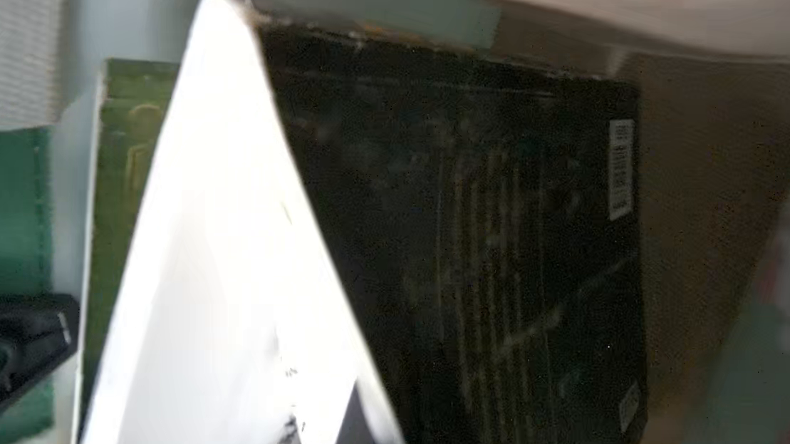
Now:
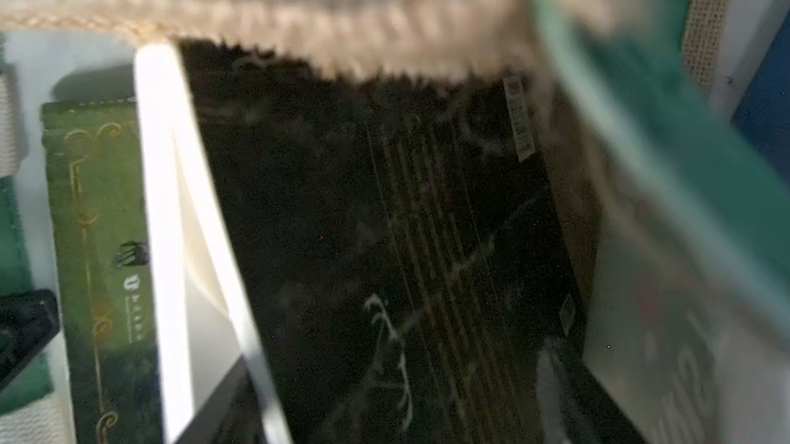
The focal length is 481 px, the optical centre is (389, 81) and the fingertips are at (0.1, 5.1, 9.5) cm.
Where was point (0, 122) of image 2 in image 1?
[46, 42]
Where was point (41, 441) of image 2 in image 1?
out of view
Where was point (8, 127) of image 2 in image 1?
[56, 52]
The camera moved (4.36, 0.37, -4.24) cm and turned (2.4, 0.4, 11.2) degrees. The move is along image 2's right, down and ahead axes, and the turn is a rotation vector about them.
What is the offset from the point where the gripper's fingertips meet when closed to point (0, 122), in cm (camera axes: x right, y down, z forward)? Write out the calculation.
Match in image 1: (46, 42)
Lens distortion: small
Without the rotation = (46, 42) rotated by (-2.4, -0.4, -11.2) degrees = (42, 130)
Parallax in x = 42 - 0 = 42 px
Pixels from centre = 42 - 389 = -347 px
Depth = (focal length · move right - pixels from centre · move ahead) / parallax = (481 · 4.36 - (-347) · (-4.24)) / 42 = (2097.16 - 1471.28) / 42 = 625.88 / 42 = 14.9 cm
Right of the camera = (x - centre x) · depth / focal length = (0 - 389) · 14.9 / 481 = -12.1 cm
Down from the camera = (y - centre y) · depth / focal length = (122 - 81) · 14.9 / 481 = 1.3 cm
From the fingertips = (right, down, depth) - fingertips = (-12.1, 1.3, 14.9) - (0.1, 5.1, 9.5) = (-12.2, -3.8, 5.4) cm
Between the fingers? no
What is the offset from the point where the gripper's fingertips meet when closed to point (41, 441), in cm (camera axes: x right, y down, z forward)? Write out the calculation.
Match in image 1: out of view, so can't triangulate
Depth ≈ 17.0 cm
Right of the camera ≈ -12.4 cm
Down from the camera ≈ 11.9 cm
From the fingertips = (right, down, depth) - fingertips = (-12.4, 11.9, 17.0) - (0.1, 5.1, 9.5) = (-12.5, 6.8, 7.5) cm
Between the fingers? no
